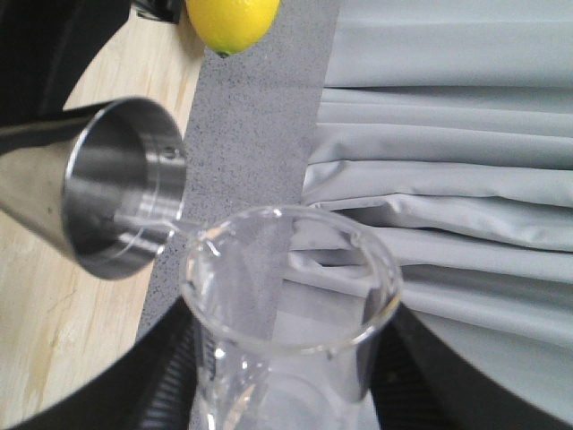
What distance is the yellow lemon at pixel (231,22) from the camera at? [m] Return JSON. Answer: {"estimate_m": 0.28}
Compute the depth of the spot at (143,296) in camera coordinates. [m] Return JSON. Answer: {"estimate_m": 0.31}
Say which is more distant from the camera: the spot at (261,117) or the spot at (203,328). Return JSON. Answer: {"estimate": "spot at (261,117)"}
What's the additional depth of the spot at (276,84) compared with the spot at (225,181)? [m] Return JSON. Answer: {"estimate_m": 0.07}
Find which of the spot at (309,395) and the spot at (58,296) lies farther from the camera. Return JSON. Answer: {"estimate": "spot at (58,296)"}
Say how far the yellow lemon at pixel (231,22) is from the spot at (261,117). [m] Return JSON. Answer: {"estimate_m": 0.20}
